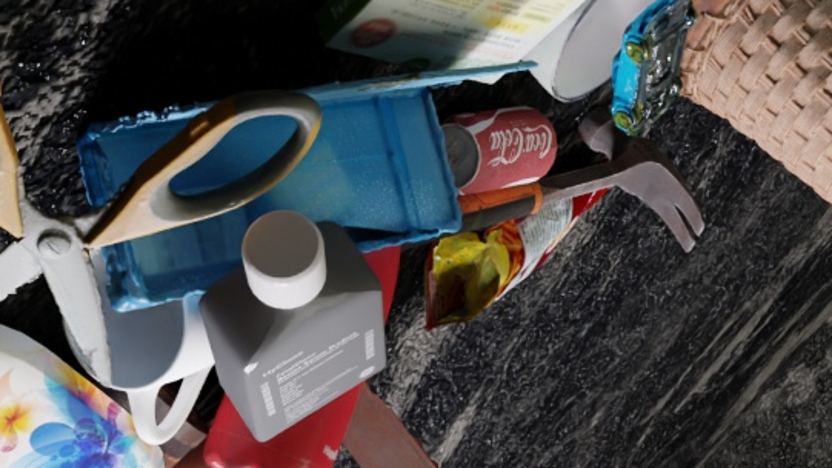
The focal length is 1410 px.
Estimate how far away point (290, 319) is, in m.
0.670
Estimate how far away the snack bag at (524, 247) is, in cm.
113.2
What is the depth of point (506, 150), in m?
0.925
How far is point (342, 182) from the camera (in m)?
0.662
